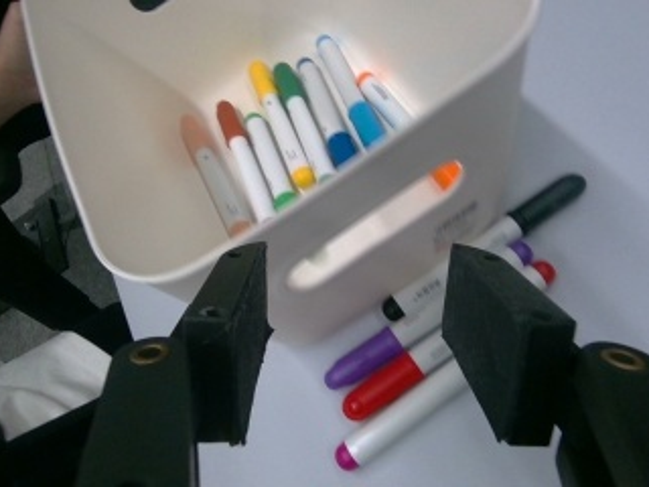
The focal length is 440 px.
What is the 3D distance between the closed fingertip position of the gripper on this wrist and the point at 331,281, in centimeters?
8.1

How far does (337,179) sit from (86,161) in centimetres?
12.1

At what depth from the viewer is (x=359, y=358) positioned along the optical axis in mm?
239

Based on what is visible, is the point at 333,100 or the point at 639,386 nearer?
the point at 639,386

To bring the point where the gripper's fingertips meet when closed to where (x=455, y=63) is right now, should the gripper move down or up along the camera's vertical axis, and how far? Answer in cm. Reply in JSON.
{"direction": "up", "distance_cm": 10.5}

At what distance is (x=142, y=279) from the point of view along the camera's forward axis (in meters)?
0.136

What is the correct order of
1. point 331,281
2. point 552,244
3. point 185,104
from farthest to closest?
1. point 185,104
2. point 552,244
3. point 331,281

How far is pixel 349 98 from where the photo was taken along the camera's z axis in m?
0.311

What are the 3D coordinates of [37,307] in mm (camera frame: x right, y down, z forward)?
(-352, 78, 527)

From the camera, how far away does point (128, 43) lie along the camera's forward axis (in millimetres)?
312

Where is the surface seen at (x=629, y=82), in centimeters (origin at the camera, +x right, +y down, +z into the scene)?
(18.6, -9.8, 27.1)

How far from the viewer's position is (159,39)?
1.055 feet

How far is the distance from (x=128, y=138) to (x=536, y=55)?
269 mm

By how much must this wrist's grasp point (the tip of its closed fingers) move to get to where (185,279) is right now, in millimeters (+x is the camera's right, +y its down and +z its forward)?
(-49, 2, 23)

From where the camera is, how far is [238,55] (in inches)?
14.03

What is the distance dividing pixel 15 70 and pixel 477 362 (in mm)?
462

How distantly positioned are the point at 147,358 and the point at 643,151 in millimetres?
288

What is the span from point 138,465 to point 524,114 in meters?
0.298

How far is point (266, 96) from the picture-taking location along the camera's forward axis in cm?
33.5

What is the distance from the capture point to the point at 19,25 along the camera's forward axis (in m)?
0.365

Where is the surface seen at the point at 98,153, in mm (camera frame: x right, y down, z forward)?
(-107, -43, 204)

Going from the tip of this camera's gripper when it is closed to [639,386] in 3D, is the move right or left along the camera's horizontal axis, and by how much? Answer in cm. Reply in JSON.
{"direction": "right", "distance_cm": 3.8}

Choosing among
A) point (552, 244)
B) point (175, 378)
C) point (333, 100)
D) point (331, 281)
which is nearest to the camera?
point (175, 378)

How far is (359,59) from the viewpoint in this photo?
33.3 centimetres

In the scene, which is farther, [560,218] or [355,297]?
[560,218]

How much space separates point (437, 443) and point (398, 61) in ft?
0.778

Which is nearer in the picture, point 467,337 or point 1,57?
point 467,337
